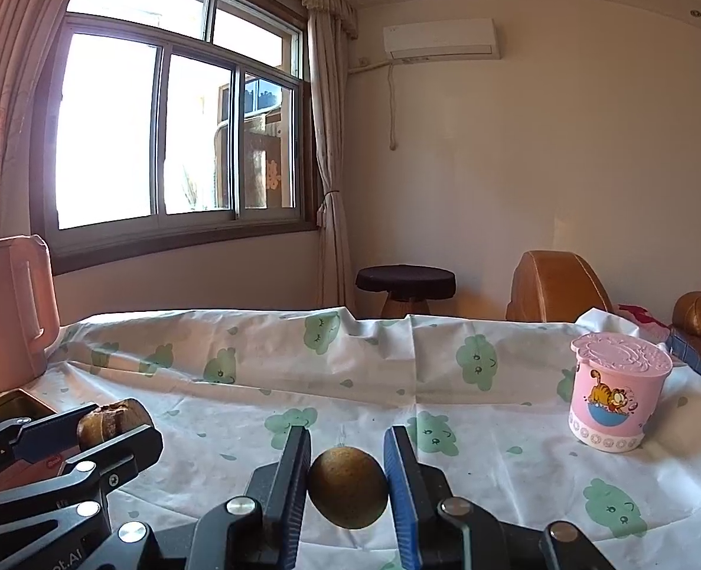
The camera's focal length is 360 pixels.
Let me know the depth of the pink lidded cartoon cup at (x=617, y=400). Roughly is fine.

23 centimeters.

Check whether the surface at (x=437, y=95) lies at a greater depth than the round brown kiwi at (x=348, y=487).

Yes.

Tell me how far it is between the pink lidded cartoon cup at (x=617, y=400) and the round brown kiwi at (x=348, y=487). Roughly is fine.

26 centimeters.

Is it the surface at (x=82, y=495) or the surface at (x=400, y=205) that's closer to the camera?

The surface at (x=82, y=495).

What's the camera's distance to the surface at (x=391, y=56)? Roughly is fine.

227 centimeters.

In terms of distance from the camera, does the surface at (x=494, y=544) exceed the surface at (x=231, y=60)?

No.

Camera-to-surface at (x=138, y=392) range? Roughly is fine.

34 centimeters.

